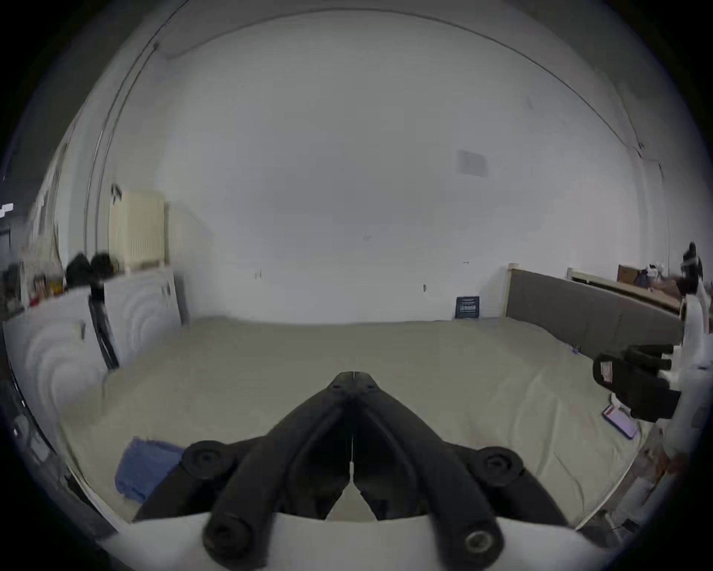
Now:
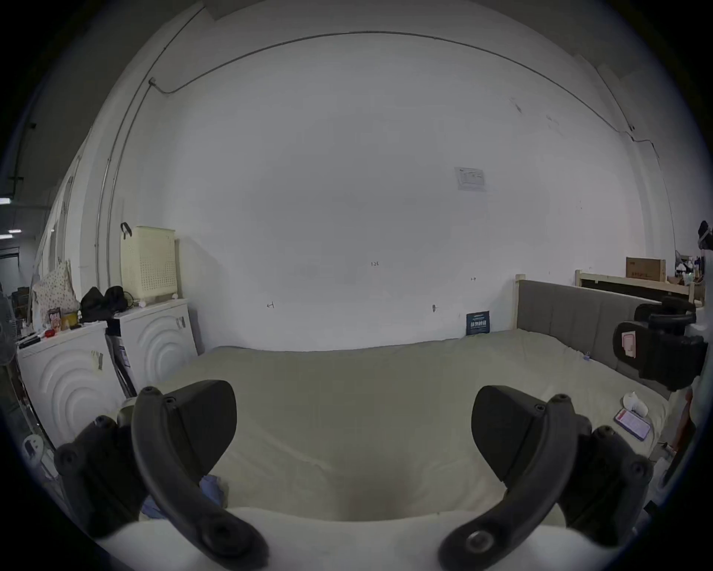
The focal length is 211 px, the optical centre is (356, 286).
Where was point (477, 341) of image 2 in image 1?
[466, 327]
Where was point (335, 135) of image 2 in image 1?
[338, 107]
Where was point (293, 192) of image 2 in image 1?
[290, 160]
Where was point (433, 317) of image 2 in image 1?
[422, 297]
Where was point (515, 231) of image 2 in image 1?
[512, 220]
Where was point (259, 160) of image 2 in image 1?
[258, 126]
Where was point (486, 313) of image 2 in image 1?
[476, 298]
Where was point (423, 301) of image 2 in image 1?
[414, 280]
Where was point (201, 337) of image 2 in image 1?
[186, 306]
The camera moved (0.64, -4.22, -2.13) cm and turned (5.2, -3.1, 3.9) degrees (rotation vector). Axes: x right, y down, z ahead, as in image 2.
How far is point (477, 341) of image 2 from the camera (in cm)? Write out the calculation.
Match in image 1: (466, 327)
Lens distortion: too large to triangulate
Estimated depth ≈ 103.3 cm
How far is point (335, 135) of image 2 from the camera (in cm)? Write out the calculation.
Match in image 1: (338, 107)
Lens distortion: too large to triangulate
Estimated depth ≈ 109.6 cm
